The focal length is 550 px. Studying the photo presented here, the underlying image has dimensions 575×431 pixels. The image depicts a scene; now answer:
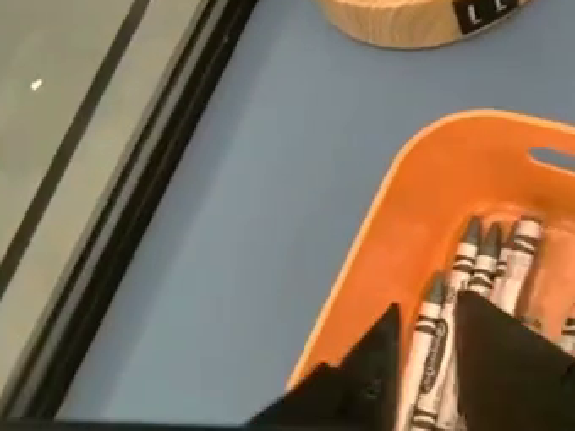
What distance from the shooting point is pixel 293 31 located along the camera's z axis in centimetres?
29.6

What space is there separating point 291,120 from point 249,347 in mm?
112

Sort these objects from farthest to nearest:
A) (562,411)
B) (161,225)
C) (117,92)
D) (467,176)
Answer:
1. (117,92)
2. (161,225)
3. (467,176)
4. (562,411)

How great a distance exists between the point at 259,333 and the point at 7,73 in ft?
6.649

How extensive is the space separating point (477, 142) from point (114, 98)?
62.49 inches

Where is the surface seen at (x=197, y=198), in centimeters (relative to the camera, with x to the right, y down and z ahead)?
(-4.5, -0.9, 29.0)

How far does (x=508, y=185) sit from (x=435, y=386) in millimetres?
80

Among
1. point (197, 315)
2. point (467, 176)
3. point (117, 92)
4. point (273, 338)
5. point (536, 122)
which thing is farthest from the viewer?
point (117, 92)

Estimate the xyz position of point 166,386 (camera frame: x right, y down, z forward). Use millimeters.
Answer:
(-55, 80, 263)

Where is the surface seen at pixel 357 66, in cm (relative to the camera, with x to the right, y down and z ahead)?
(3.5, -7.3, 26.9)

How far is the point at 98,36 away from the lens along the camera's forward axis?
181.2cm

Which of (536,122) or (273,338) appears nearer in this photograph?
(536,122)

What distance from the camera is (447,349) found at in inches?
7.78

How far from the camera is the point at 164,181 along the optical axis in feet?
0.989

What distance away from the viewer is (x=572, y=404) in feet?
0.194

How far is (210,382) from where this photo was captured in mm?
252

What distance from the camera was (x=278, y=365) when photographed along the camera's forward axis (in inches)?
9.44

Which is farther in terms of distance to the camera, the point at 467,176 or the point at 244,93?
the point at 244,93

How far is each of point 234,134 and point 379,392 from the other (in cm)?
23.9

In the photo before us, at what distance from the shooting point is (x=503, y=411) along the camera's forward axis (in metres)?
0.070

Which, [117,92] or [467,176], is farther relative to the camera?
[117,92]

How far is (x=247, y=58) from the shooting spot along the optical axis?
30.5 cm

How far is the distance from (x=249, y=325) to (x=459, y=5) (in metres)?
0.167
